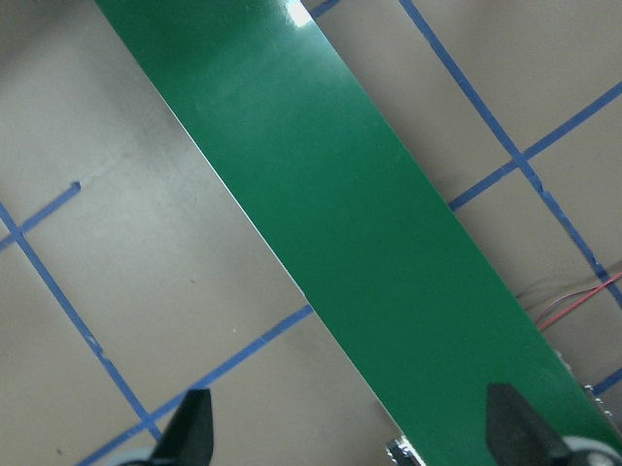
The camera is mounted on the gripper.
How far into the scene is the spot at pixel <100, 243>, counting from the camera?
It's roughly 49 centimetres from the lens.
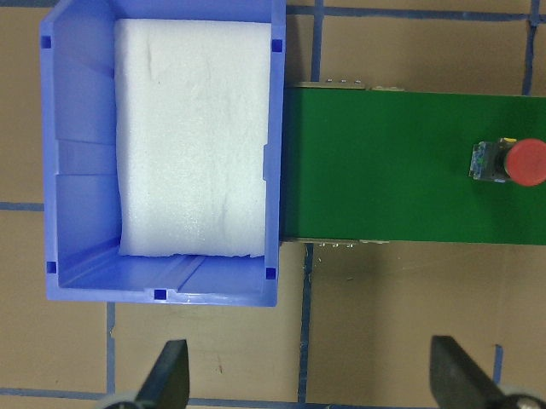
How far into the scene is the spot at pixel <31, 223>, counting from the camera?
It's roughly 48 centimetres from the lens.
